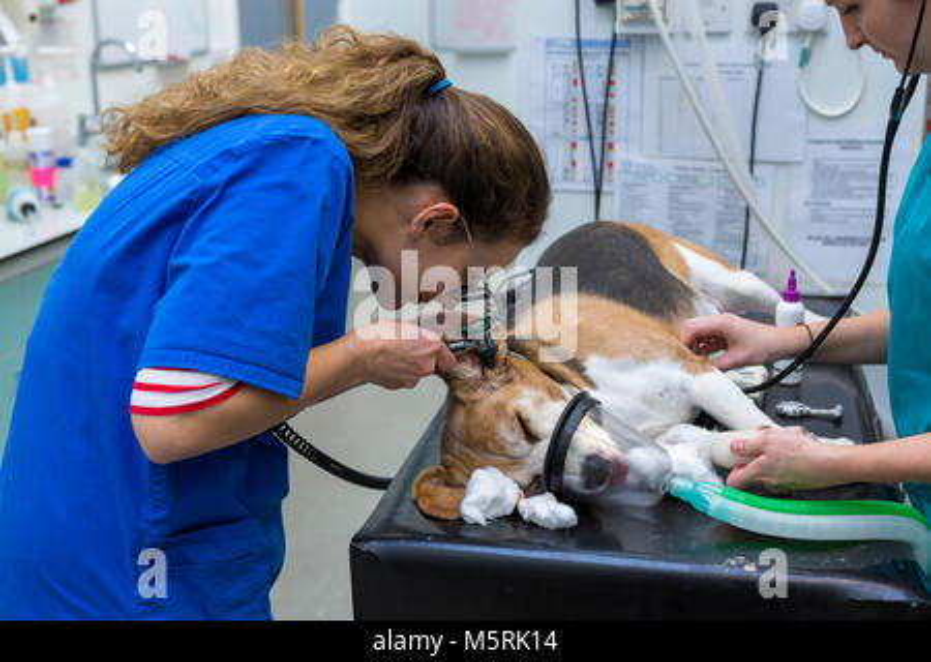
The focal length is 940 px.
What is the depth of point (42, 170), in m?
2.646
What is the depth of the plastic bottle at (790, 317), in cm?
192.3
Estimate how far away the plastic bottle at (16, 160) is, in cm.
264.1
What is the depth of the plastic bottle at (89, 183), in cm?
276.0
